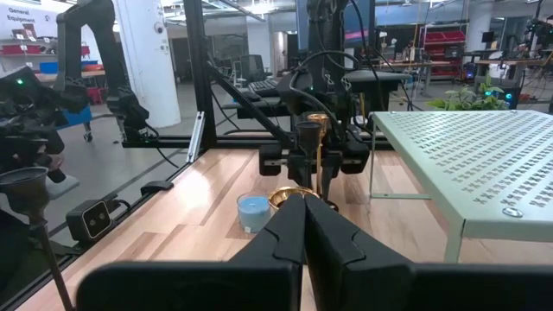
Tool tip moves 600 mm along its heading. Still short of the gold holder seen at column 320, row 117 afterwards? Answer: no
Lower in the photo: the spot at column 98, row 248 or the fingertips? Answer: the spot at column 98, row 248
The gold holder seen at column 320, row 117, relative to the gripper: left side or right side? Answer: right
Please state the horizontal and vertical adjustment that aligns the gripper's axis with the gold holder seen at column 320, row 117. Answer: 52 mm to the right / 37 mm down
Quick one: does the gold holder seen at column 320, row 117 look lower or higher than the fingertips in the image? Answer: higher
